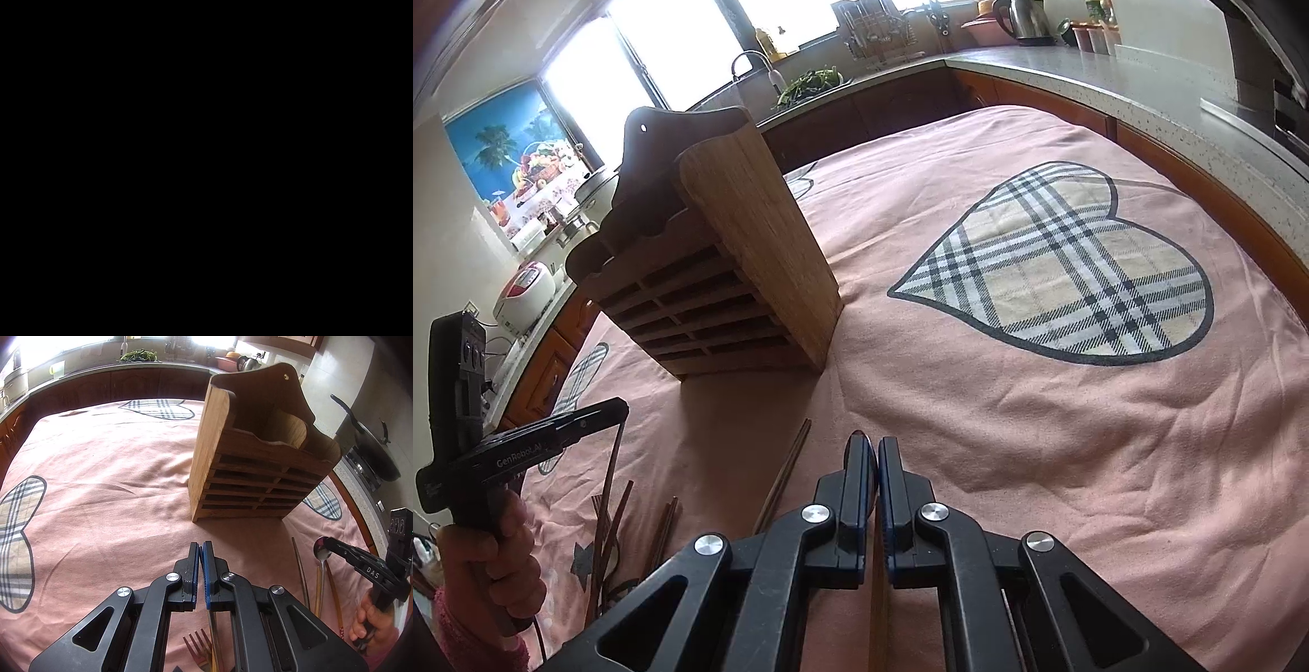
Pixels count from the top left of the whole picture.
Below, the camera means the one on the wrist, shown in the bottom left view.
Give me the depth of the slatted wooden utensil holder at column 261, row 465. Measure in millimeters.

122

Give me the depth of the thin metal utensil handle at column 214, row 641. Measure in millimeters.

108

Give me the depth of the point at column 235, row 471. Measure in millimeters.

128

Give me the depth of the point at column 118, row 574. Measure in millimeters.

126

Give me the depth of the point at column 154, row 441. Measure in millimeters.

248

Give me the depth of the point at column 209, row 478. Measure in millimeters.

128

Determine whether the point at column 170, row 402 is positioned farther from the camera than the point at column 271, row 390.

Yep

Checking: how far is the point at column 294, row 467 from my camera right now in millimeters?

125

